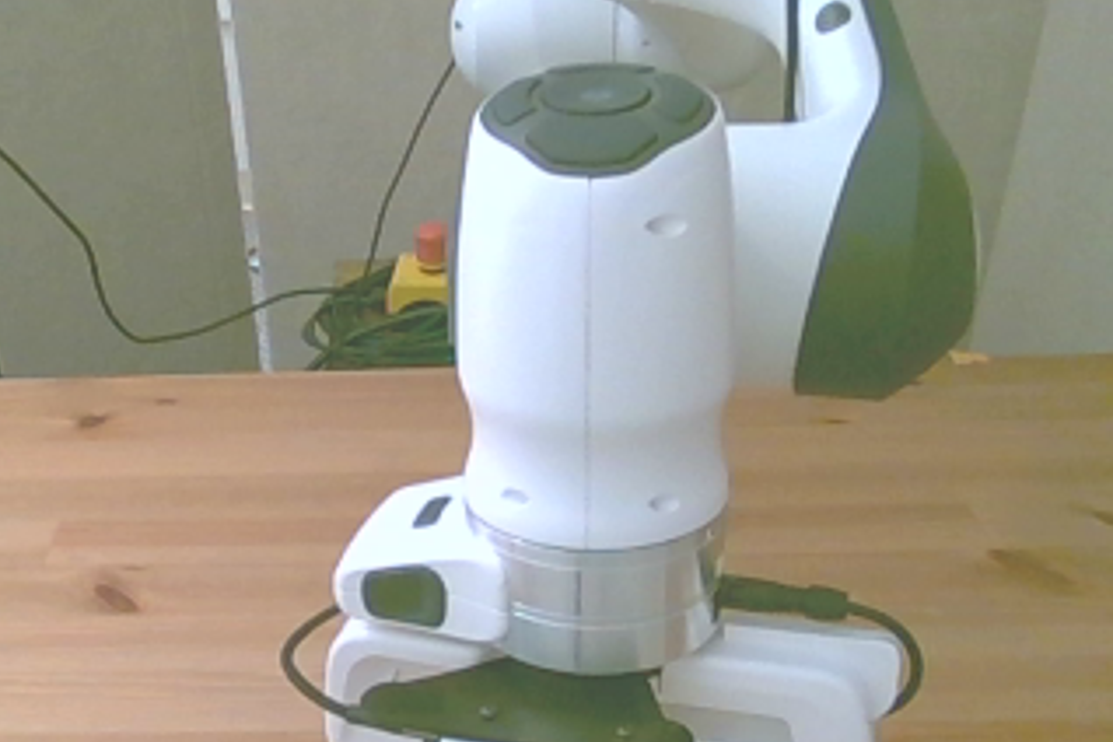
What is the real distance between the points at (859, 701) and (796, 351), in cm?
12.0
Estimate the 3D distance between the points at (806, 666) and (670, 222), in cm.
15.7
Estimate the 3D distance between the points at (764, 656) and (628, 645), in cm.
4.8
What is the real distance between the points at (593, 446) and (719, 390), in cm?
4.4
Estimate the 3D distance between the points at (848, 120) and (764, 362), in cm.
8.9
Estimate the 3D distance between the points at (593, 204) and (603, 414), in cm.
6.1
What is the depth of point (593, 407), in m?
0.401
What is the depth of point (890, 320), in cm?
45.4
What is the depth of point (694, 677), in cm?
45.9
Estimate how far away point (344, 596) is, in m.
0.477
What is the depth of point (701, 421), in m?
0.418
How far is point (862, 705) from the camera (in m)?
0.445
